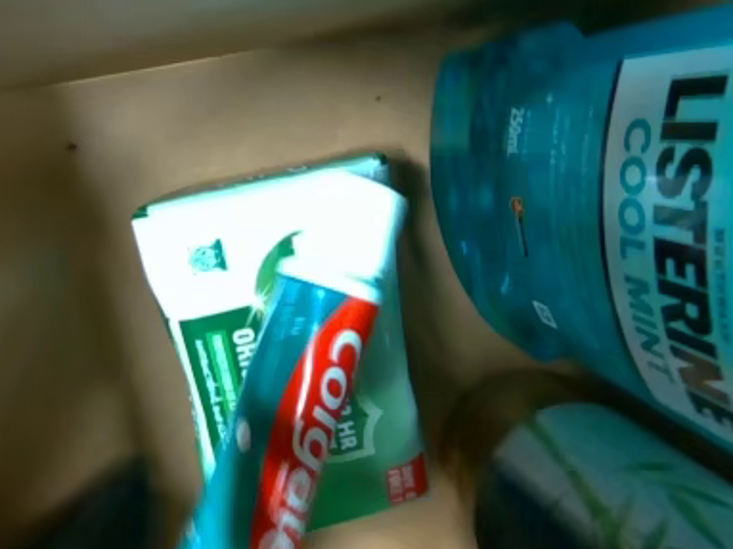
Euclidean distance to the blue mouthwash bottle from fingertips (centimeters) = 6.4
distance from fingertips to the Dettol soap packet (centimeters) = 6.0
